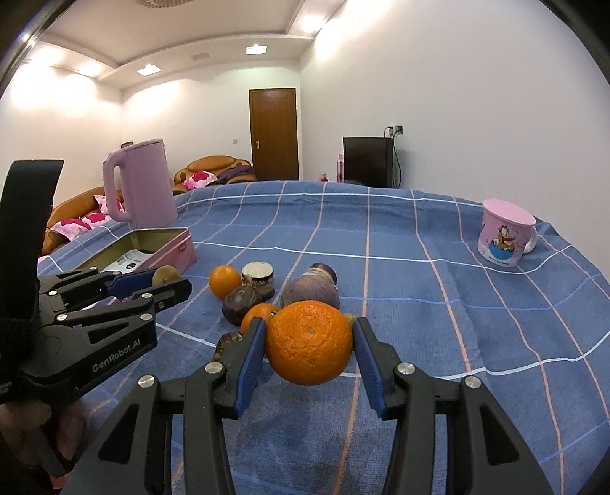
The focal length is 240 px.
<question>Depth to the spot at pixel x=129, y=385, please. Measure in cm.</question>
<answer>12.8cm.</answer>
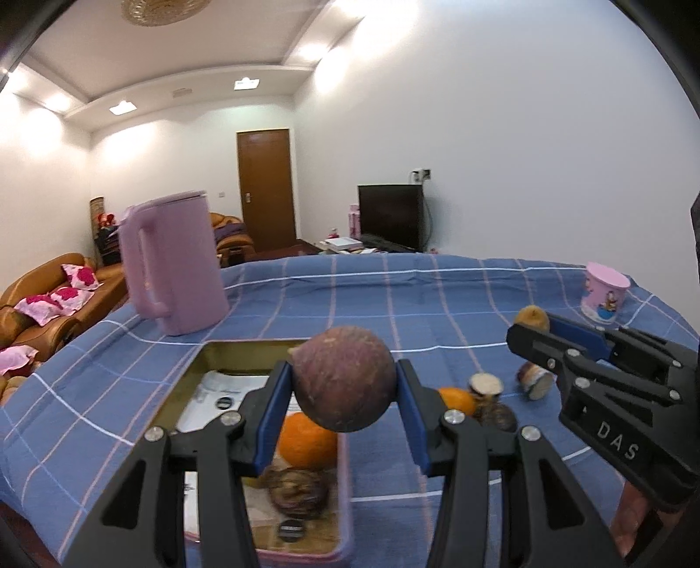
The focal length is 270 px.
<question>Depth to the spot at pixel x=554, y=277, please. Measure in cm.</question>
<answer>39.7cm.</answer>
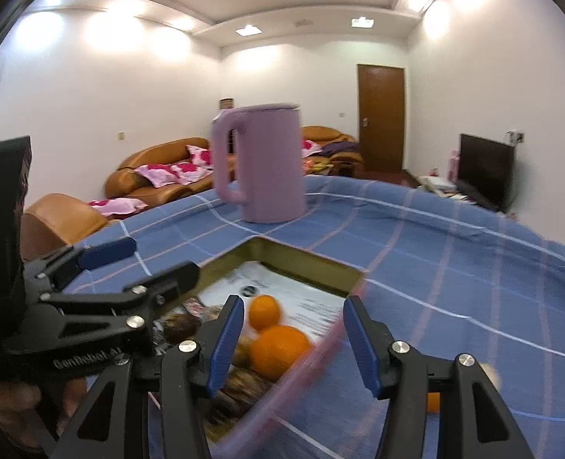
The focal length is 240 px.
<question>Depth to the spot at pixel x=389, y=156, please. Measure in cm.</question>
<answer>387.4cm.</answer>
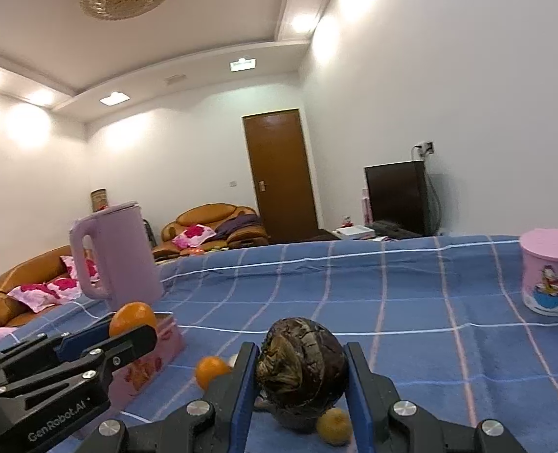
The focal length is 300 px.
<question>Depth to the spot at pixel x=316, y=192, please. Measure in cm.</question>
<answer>465.5cm.</answer>
